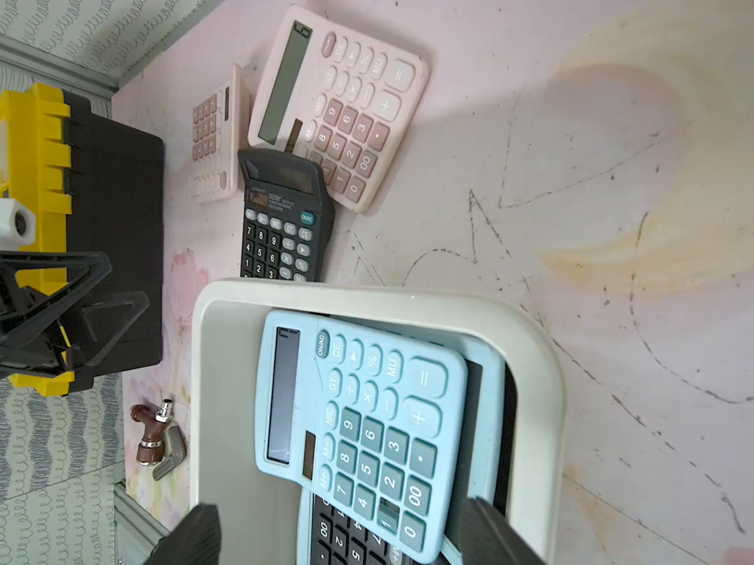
Measured directly from the gripper's fingertips, is the black calculator at column 288, row 206 more than 0.2m away?
Yes
Is the light blue calculator at column 360, row 393 located right of the jaws in this frame?
Yes
Which way, closer to the camera or farther from it, must the black calculator at column 288, row 206 be carried to arrive at the light blue calculator at column 360, row 393?
Closer
Assuming the light blue calculator at column 360, row 393 stays put, should the black calculator at column 288, row 206 be carried down or up in the picture to reach it?
Down
